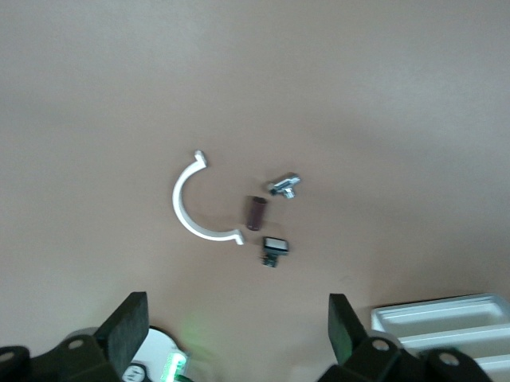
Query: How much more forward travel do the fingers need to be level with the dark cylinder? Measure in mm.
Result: 429 mm
